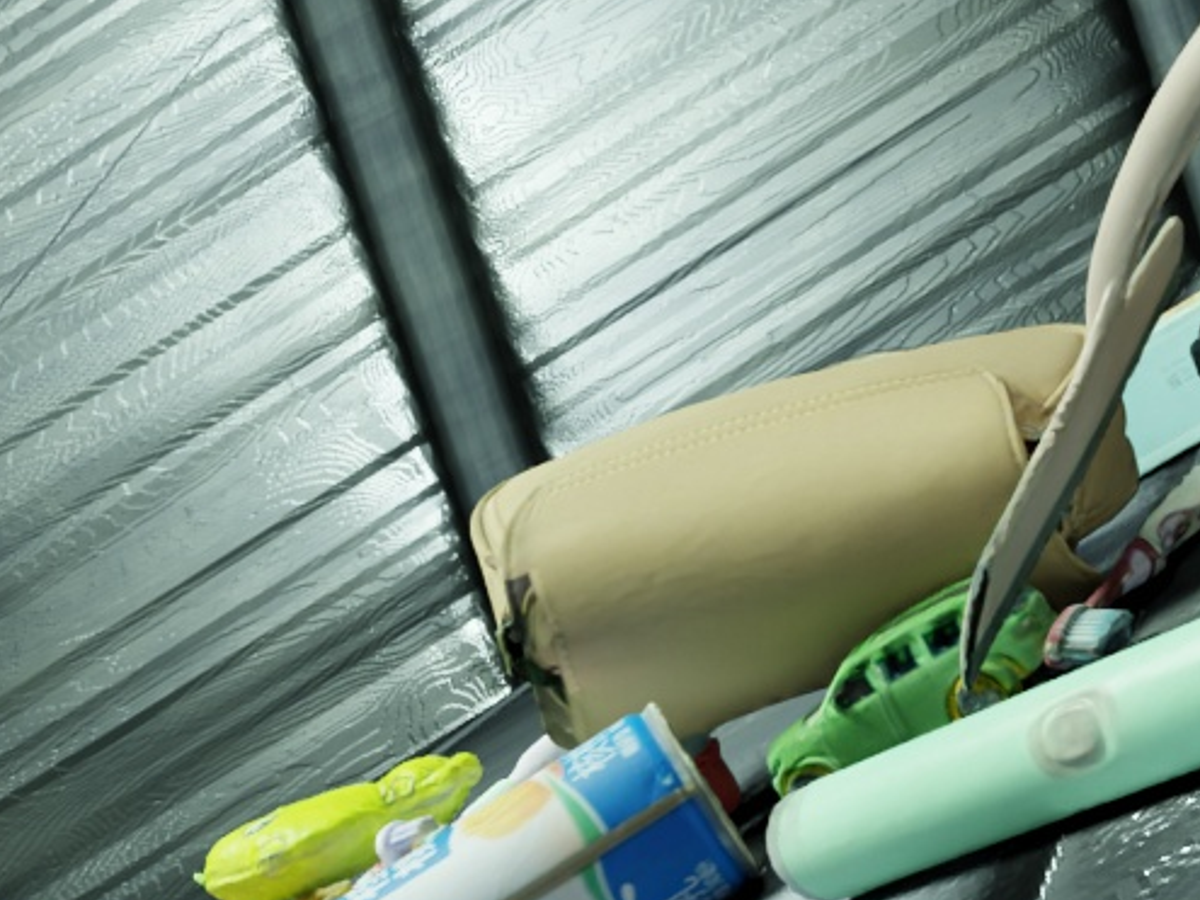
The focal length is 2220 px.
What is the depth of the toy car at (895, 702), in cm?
59.6
